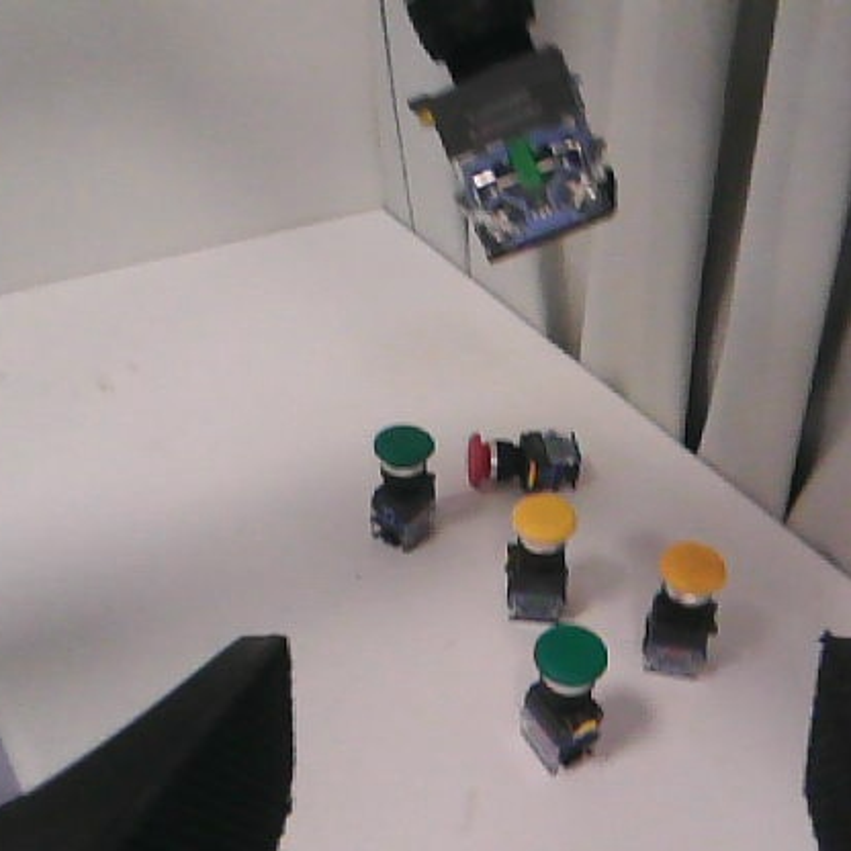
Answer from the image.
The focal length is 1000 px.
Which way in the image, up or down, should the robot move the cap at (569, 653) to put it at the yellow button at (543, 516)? up
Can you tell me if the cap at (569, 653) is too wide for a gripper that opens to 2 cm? yep
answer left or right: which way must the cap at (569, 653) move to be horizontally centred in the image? left
